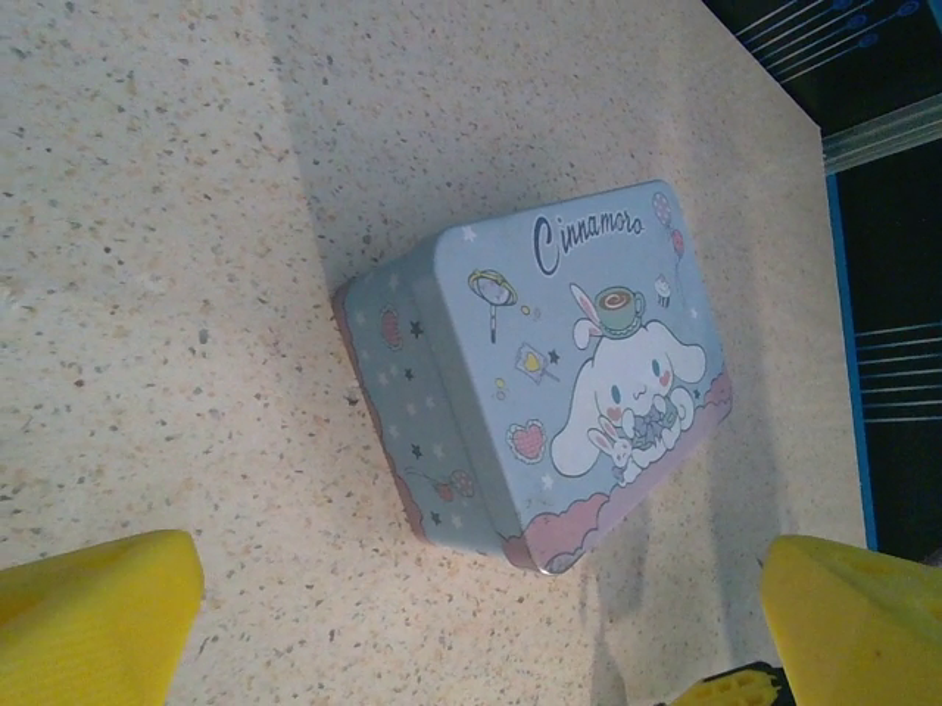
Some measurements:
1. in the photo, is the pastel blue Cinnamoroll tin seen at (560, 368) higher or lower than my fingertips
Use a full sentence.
The pastel blue Cinnamoroll tin seen at (560, 368) is higher in the photo.
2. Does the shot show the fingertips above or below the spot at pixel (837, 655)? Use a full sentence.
In the shot, the fingertips are above the spot at pixel (837, 655).
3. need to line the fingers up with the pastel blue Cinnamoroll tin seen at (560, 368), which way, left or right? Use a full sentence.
Horizontally, the pastel blue Cinnamoroll tin seen at (560, 368) is offset from the gripper to the right.
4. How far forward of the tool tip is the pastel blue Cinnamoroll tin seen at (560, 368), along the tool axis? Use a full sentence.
The approach-axis offset between the TCP and the pastel blue Cinnamoroll tin seen at (560, 368) is 125 mm.
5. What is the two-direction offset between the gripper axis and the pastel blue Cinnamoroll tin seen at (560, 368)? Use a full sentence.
Aligning the claw with the pastel blue Cinnamoroll tin seen at (560, 368) in the gripper's own frame takes 30 mm to the right and 32 mm down.
